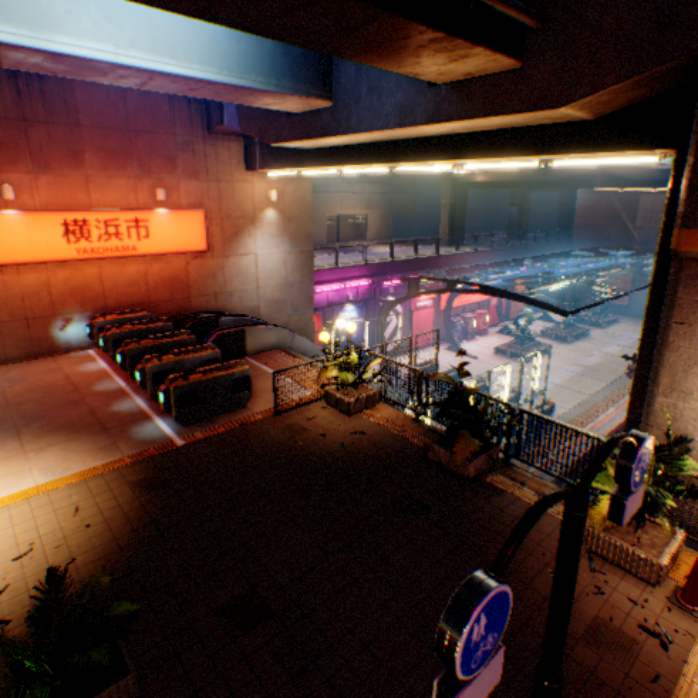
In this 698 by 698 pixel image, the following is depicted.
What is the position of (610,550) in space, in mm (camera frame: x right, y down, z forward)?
(3971, 3032, 6844)

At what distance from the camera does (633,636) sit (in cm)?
583

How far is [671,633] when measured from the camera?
5845 millimetres

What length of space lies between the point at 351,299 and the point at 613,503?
25281 millimetres

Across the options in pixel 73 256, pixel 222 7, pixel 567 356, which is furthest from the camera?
pixel 567 356

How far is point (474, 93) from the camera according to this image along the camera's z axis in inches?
333

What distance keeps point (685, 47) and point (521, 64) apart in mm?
2616

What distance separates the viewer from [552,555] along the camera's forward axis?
7.13 m

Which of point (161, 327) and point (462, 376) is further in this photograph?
point (161, 327)

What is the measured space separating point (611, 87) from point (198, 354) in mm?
11080

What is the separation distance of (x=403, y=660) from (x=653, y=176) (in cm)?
3873

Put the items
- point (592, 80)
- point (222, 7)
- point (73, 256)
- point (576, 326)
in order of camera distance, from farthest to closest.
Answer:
point (576, 326)
point (73, 256)
point (592, 80)
point (222, 7)

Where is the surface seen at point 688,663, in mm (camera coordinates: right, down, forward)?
(4094, 3756, 5460)

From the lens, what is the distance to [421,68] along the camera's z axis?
322 inches

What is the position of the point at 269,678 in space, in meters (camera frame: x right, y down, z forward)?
(-0.89, 3.76, 5.51)

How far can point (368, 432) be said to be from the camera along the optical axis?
1078 cm

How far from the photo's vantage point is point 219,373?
37.5 ft

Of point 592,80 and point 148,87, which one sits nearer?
point 592,80

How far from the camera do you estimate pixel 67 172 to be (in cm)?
1485

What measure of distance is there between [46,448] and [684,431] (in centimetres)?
1256

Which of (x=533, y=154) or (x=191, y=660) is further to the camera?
(x=533, y=154)

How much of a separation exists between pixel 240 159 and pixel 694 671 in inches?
756

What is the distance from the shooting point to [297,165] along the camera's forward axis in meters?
15.7
